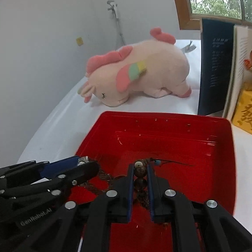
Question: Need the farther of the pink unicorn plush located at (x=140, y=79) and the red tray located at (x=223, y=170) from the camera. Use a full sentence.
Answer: Between the pink unicorn plush located at (x=140, y=79) and the red tray located at (x=223, y=170), the object deeper in the scene is the pink unicorn plush.

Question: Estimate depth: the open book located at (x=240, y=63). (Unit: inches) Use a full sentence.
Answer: From the lens, the open book located at (x=240, y=63) is about 5.5 in away.

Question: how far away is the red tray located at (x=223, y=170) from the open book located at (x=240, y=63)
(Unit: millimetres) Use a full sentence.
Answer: The Euclidean distance from the open book located at (x=240, y=63) to the red tray located at (x=223, y=170) measures 173 mm.

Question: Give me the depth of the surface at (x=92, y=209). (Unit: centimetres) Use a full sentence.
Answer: Measured from the camera, the surface at (x=92, y=209) is 6.3 cm away.

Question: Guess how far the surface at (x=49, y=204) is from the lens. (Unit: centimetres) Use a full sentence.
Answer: The surface at (x=49, y=204) sits 6.4 cm from the camera.

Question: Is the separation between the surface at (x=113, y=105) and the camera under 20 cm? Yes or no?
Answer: no

